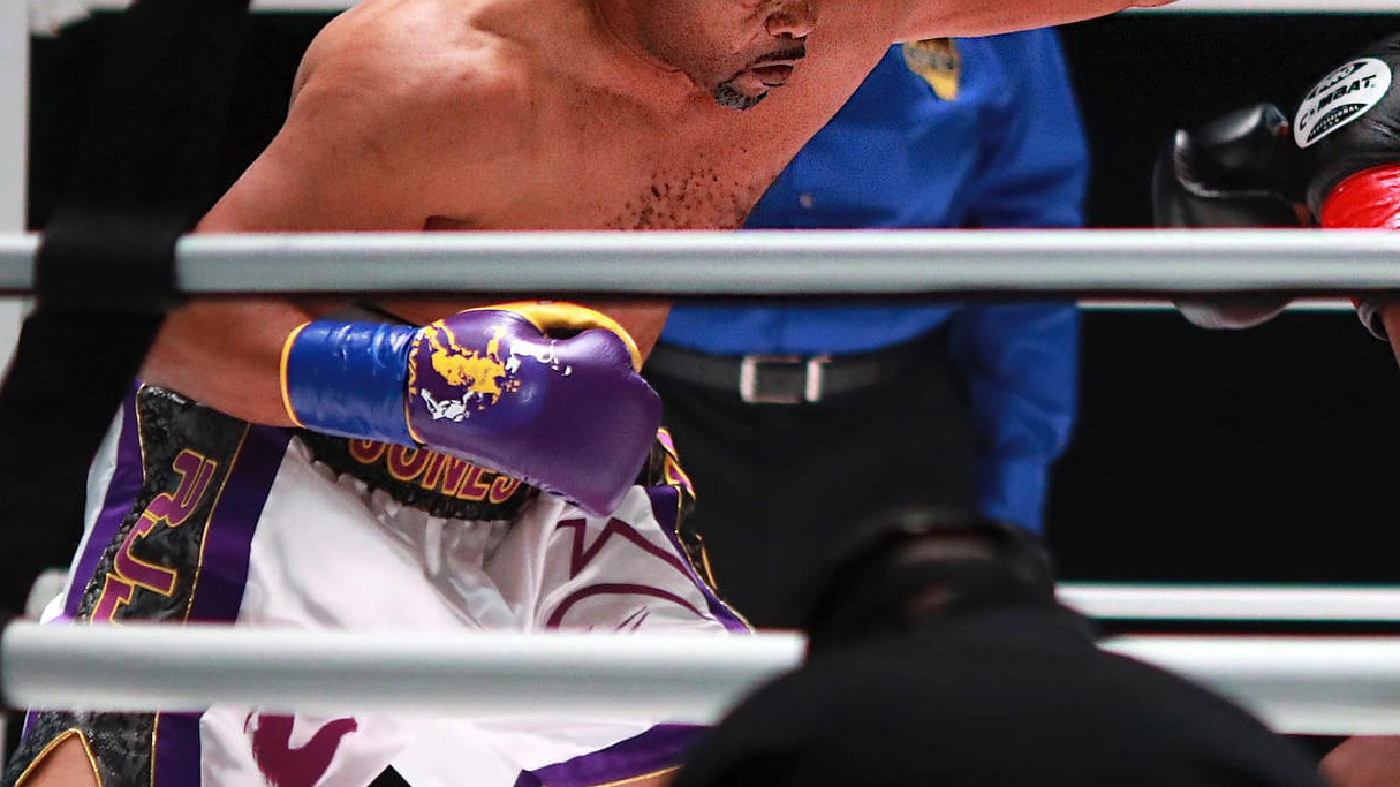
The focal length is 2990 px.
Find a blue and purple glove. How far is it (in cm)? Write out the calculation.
Pixel: (487, 391)
Endpoints: (279, 361), (659, 418)
Apparent size = sqrt((659 - 279)**2 + (418 - 361)**2) = 384 px
Physical size ~ 28.3 cm
Distance = focal length * physical size / apparent size = 2990 * 28.3 / 384 = 220.4 cm
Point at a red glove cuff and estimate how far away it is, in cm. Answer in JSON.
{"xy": [1392, 198], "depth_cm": 251.9}
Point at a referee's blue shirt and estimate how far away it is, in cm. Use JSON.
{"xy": [928, 179], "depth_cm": 317.2}
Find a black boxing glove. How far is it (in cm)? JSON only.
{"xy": [1385, 143], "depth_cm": 259.0}
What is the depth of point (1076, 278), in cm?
184.2
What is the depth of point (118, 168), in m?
1.902
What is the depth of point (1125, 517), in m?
3.889
